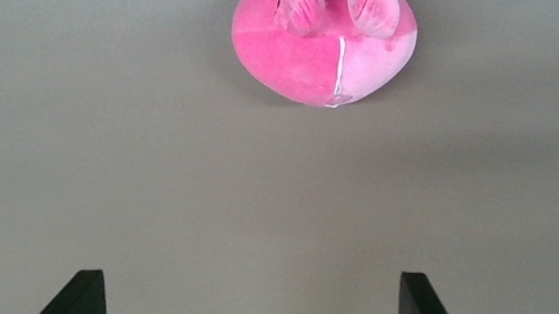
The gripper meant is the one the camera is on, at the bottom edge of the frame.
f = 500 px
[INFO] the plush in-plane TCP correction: Right 5 centimetres; up 11 centimetres
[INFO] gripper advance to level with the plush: 31 centimetres
